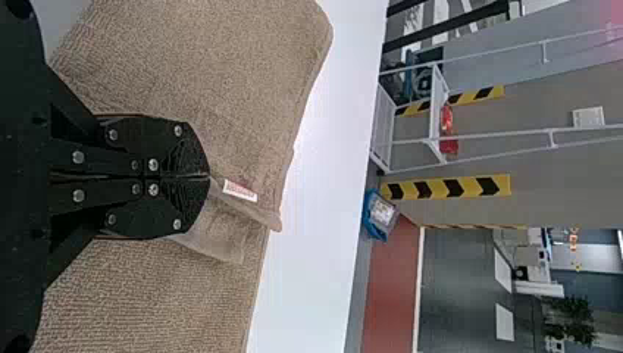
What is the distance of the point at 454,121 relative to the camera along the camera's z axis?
2098mm

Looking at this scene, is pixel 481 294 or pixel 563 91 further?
pixel 481 294

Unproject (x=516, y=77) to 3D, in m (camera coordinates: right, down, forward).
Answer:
(1.241, -0.607, 1.962)

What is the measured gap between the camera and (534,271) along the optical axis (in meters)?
7.439

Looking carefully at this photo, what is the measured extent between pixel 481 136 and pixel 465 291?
304.1 cm

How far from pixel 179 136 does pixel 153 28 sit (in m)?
0.080

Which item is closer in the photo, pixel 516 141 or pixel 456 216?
pixel 516 141

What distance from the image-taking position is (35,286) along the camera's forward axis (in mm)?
99

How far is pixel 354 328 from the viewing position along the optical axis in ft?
6.264

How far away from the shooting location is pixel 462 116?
2076mm

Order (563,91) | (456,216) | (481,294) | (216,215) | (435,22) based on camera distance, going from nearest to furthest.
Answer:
(216,215)
(563,91)
(456,216)
(435,22)
(481,294)

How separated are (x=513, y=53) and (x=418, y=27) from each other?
1425 millimetres

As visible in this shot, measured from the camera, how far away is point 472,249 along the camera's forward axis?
4.413 metres

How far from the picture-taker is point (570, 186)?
1.601 metres

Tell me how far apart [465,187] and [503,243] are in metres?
5.157

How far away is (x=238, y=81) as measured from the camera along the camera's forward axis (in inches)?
9.75

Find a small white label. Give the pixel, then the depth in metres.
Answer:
(240, 191), 0.228 metres

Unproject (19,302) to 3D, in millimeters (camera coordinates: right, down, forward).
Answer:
(-90, 39, 97)
